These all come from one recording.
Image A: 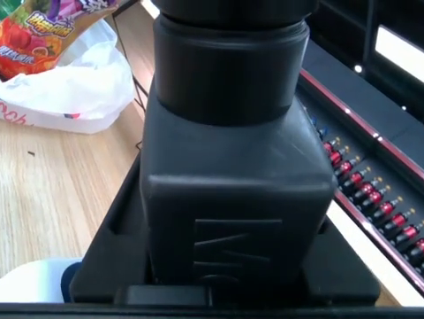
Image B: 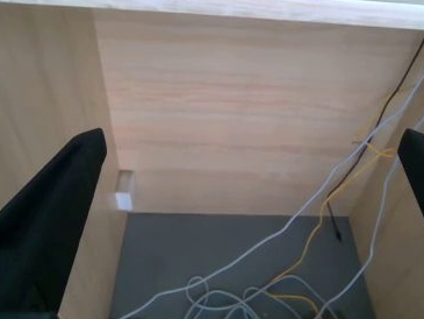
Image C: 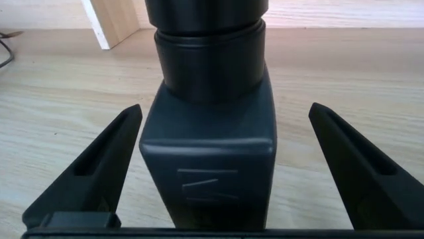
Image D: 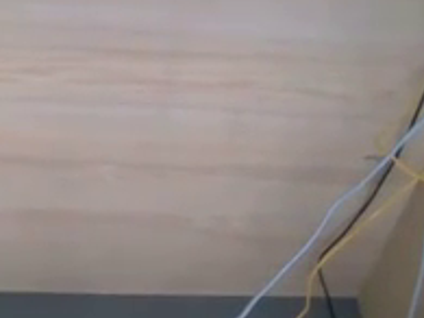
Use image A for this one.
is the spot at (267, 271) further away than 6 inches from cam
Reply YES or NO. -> NO.
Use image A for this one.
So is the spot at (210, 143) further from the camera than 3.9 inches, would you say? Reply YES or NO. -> NO.
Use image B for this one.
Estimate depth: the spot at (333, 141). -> Estimated at 40.8 inches.
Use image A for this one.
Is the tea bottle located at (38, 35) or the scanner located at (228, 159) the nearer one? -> The scanner is closer to the camera.
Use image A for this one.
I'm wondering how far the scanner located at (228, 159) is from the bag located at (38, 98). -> About 8.1 inches.
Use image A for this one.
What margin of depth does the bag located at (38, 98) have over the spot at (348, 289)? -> I'd say 5.4 inches.
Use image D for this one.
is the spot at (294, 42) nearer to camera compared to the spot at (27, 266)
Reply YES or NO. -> YES.
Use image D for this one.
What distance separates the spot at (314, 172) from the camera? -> Estimated at 43.9 inches.
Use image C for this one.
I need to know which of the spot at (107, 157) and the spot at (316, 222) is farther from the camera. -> The spot at (316, 222) is deeper.
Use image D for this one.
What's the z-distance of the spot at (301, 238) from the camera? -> It's roughly 47.8 inches from the lens.
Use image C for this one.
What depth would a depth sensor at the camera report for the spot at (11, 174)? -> Roughly 7.3 inches.
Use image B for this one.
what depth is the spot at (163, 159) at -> Somewhere near 42.2 inches.
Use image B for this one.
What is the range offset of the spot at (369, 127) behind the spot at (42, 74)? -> 17.4 inches behind.
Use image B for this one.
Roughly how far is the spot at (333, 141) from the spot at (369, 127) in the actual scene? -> It comes to 3.8 inches.
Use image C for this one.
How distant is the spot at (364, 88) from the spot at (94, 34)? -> roughly 18.3 inches
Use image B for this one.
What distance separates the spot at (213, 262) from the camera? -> 45.5 inches or so.
